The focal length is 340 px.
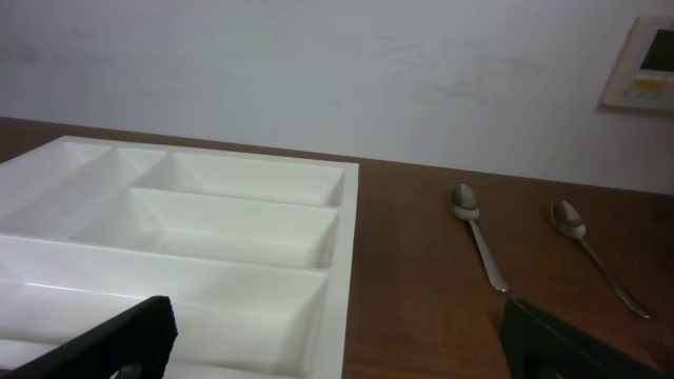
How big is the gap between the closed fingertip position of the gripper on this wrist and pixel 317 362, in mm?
139

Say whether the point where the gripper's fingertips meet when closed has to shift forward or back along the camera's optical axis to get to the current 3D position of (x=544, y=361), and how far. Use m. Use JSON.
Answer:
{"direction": "back", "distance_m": 0.019}

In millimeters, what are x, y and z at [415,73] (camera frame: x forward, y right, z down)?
(562, 134, -190)

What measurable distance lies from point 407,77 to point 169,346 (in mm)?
552

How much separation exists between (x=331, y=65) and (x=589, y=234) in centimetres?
45.6

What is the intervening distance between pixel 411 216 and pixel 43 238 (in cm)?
39.8

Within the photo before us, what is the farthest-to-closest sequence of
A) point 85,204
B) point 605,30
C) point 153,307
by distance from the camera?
point 605,30, point 85,204, point 153,307

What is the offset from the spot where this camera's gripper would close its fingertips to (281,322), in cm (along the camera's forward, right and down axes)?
(20.5, -4.6, 8.3)

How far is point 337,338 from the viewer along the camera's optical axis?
0.230m

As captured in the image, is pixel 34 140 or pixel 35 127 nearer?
pixel 34 140

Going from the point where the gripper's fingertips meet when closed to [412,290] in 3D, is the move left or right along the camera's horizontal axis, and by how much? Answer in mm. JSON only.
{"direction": "right", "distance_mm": 79}

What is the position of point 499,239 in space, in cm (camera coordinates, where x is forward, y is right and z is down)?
(43.2, 21.1, 6.5)

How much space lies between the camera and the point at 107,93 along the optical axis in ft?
2.129

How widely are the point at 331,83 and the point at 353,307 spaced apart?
1.305 feet

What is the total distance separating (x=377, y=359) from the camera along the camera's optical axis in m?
0.275

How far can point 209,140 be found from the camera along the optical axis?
0.665 metres

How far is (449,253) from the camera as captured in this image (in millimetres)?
401

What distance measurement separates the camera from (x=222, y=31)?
1.879 ft

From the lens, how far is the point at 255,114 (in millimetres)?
630

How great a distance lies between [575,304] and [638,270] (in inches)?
5.08

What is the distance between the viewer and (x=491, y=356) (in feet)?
0.931

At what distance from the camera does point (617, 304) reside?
0.345 metres

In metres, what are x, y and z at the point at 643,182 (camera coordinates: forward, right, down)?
(0.590, 0.541, -0.010)

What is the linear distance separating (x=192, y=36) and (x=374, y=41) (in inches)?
12.25

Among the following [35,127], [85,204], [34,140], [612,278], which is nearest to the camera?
[612,278]

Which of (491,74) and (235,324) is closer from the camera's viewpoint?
(235,324)

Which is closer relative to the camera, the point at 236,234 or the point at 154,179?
the point at 236,234
